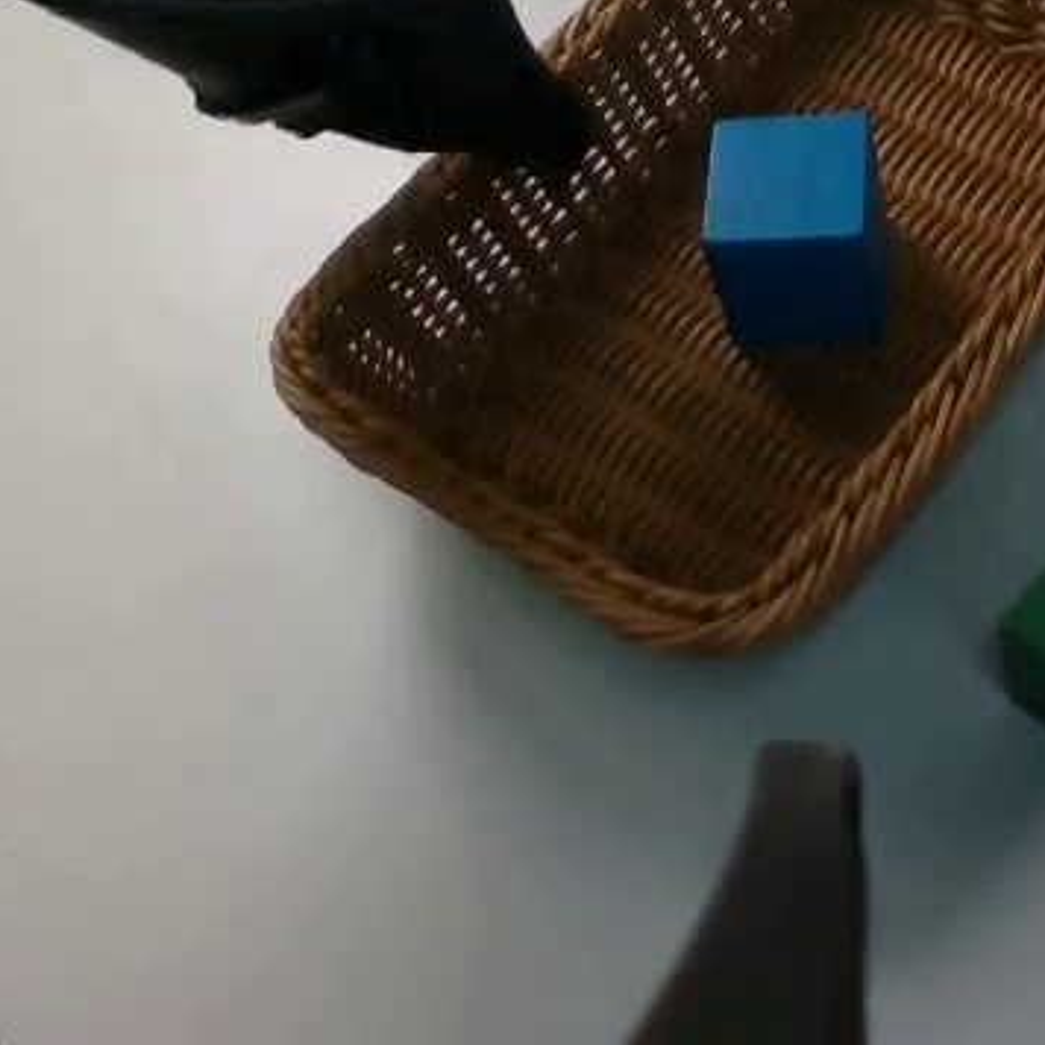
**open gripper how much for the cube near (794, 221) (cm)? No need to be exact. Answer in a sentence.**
The estimated width of the cube near (794, 221) is 5 centimeters.

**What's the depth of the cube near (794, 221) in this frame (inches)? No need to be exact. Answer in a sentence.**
Seen from the camera, the cube near (794, 221) lies at a depth of 21 inches.

